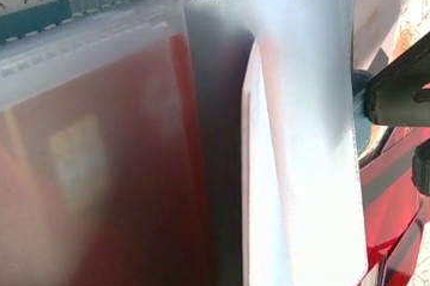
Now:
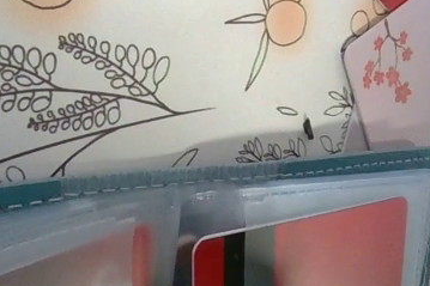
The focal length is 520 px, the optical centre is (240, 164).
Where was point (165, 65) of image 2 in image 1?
out of view
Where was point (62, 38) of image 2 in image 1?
out of view
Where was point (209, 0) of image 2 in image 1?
out of view
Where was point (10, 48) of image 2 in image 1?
out of view
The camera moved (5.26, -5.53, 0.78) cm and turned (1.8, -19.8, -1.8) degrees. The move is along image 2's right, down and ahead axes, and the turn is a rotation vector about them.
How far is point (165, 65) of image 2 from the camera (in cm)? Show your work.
Same point in image 1: out of view, so can't triangulate
Depth by eye ≈ 8.8 cm
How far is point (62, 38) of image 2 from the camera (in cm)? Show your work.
Same point in image 1: out of view, so can't triangulate
Depth by eye ≈ 7.7 cm
